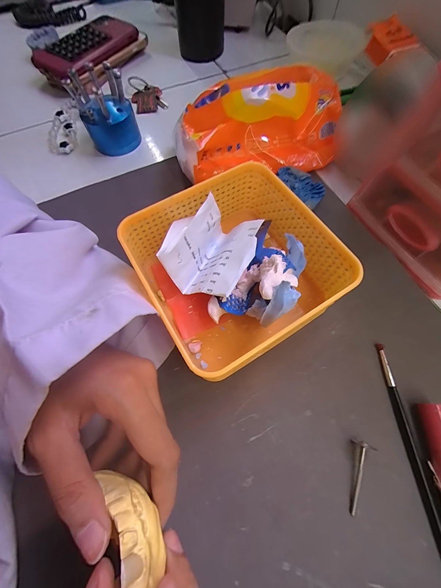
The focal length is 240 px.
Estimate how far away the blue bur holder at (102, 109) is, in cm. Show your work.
Edges: (84, 65), (129, 153)
Actual span across the view ≈ 11.3 cm
Apparent span = √((129 - 84)² + (153 - 65)²) = 99 px
Distance = focal length · actual span / apparent span = 240 · 11.3 / 99 = 27.4 cm
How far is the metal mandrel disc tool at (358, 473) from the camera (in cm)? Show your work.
Edges: (355, 438), (354, 516)
Actual span across the view ≈ 5.2 cm
Apparent span = √((355 - 354)² + (516 - 438)²) = 78 px
Distance = focal length · actual span / apparent span = 240 · 5.2 / 78 = 16.0 cm
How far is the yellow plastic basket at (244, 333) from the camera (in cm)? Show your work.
Edges: (172, 340), (340, 239)
Actual span across the view ≈ 15.6 cm
Apparent span = √((340 - 172)² + (340 - 239)²) = 196 px
Distance = focal length · actual span / apparent span = 240 · 15.6 / 196 = 19.1 cm
